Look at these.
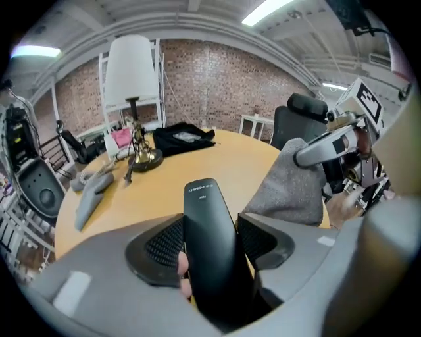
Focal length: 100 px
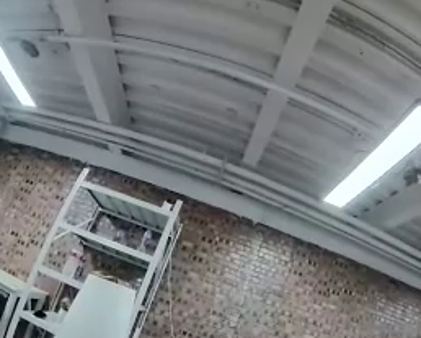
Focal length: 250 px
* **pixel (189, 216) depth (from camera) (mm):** 2766
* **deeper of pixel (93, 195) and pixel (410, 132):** pixel (93, 195)
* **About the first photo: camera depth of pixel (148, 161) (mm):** 297
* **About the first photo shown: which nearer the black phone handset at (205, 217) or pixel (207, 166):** black phone handset at (205, 217)
